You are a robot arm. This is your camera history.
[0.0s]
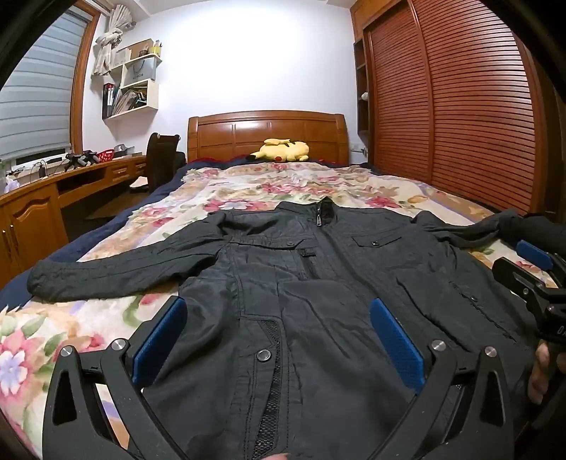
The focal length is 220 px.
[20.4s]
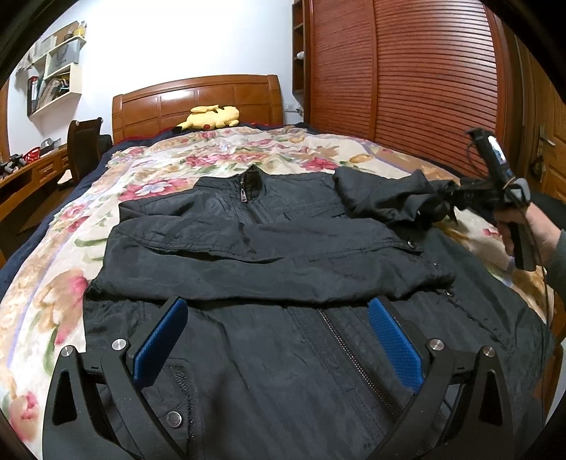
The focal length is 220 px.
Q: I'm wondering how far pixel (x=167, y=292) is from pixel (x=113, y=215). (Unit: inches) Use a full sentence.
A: In the real scene, pixel (x=113, y=215) and pixel (x=167, y=292) are separated by 14.0 inches, point to point.
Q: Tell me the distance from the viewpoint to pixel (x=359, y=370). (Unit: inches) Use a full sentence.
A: From the viewpoint of this photo, pixel (x=359, y=370) is 5.6 inches away.
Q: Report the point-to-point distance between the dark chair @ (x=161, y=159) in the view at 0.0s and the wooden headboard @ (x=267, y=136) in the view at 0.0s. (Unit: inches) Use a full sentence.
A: distance from the dark chair @ (x=161, y=159) in the view at 0.0s to the wooden headboard @ (x=267, y=136) in the view at 0.0s is roughly 37.0 inches
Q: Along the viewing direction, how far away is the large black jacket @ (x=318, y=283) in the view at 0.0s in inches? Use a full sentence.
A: From where the picture was taken, the large black jacket @ (x=318, y=283) in the view at 0.0s is about 11.4 inches away.
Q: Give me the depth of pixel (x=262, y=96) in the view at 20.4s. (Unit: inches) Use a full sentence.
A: From where the picture was taken, pixel (x=262, y=96) in the view at 20.4s is about 62.9 inches away.
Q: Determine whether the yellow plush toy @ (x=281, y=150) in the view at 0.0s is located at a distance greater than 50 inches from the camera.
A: Yes
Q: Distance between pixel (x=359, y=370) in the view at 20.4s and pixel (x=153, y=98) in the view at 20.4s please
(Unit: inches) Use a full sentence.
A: The segment joining pixel (x=359, y=370) in the view at 20.4s and pixel (x=153, y=98) in the view at 20.4s has a length of 77.2 inches.
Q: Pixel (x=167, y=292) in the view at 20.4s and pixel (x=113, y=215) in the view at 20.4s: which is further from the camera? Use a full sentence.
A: Comparing pixel (x=113, y=215) in the view at 20.4s and pixel (x=167, y=292) in the view at 20.4s, the more distant object is pixel (x=113, y=215) in the view at 20.4s.
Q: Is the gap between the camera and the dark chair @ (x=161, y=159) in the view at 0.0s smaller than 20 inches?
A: No
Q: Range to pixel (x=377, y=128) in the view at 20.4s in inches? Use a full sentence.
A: The estimated depth of pixel (x=377, y=128) in the view at 20.4s from the camera is 38.7 inches.
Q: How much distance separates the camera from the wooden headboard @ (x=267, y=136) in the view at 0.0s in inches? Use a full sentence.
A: The image puts the wooden headboard @ (x=267, y=136) in the view at 0.0s at a depth of 69.3 inches.
